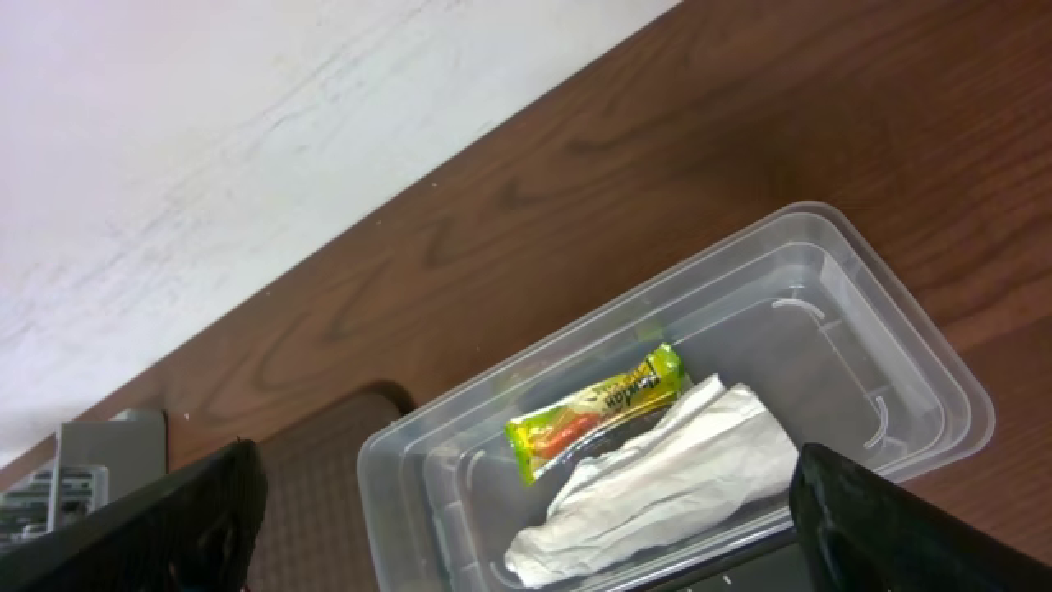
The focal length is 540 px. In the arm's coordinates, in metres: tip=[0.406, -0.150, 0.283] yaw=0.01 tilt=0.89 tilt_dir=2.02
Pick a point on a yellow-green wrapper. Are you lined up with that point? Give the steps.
Yellow-green wrapper: at (595, 413)
Where the gripper would land, going straight down: (727, 491)
Gap right in the image ≈ -0.078 m
Gap up in the image ≈ 0.049 m
Image right, in the arm's axes = (cos(yaw), sin(yaw)) = (cos(0.01), sin(0.01)) = (1.000, 0.010)
Image up, in the arm's axes = (-sin(yaw), cos(yaw)) = (-0.010, 1.000)
Move = gap right × image right + gap up × image up = -0.078 × (1.000, 0.010) + 0.049 × (-0.010, 1.000) = (-0.078, 0.048) m
Goal = tip + move = (0.406, -0.150) + (-0.078, 0.048) = (0.328, -0.102) m
Length of the move = √((-0.078)² + 0.048²) = 0.092 m
Lined up (within 0.02 m)? 0.092 ≥ 0.02, so no
